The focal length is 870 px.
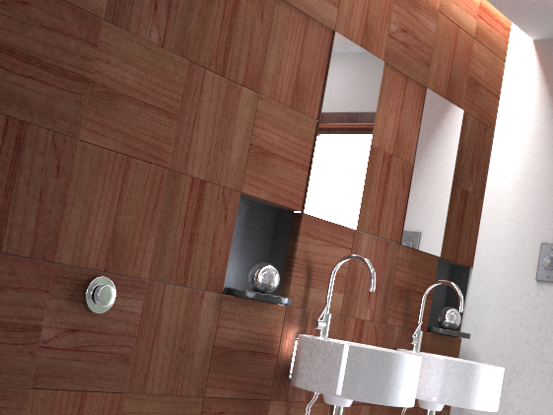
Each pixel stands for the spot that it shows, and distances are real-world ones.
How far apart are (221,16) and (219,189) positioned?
32cm

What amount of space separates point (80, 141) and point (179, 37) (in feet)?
1.00

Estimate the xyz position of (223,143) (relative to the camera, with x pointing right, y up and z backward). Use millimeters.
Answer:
(-90, 108, -1479)

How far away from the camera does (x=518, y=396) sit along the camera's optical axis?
1066 millimetres

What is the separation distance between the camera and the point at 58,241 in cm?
171

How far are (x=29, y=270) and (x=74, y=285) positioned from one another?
153mm

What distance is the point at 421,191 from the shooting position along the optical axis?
1.21m

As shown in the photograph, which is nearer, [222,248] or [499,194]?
[499,194]

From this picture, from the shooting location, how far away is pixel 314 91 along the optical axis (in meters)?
1.37

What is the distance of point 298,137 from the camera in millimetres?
1377

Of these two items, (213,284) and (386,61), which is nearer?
(386,61)

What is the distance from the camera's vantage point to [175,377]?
4.73ft

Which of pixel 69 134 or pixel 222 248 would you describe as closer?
pixel 222 248

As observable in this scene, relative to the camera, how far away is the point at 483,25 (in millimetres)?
1206

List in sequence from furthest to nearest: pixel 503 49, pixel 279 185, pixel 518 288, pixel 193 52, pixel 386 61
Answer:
pixel 193 52
pixel 279 185
pixel 386 61
pixel 503 49
pixel 518 288

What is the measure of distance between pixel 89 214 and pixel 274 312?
0.51 meters

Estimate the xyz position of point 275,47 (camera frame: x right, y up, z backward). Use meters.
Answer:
(0.00, 0.26, -1.45)

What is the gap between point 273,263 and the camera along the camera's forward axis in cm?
136

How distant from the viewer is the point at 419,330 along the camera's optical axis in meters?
1.17

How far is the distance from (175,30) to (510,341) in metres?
0.87

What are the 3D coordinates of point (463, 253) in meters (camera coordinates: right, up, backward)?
(0.25, -0.06, -1.15)

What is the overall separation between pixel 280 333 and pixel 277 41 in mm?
480

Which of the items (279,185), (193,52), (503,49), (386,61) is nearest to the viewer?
(503,49)
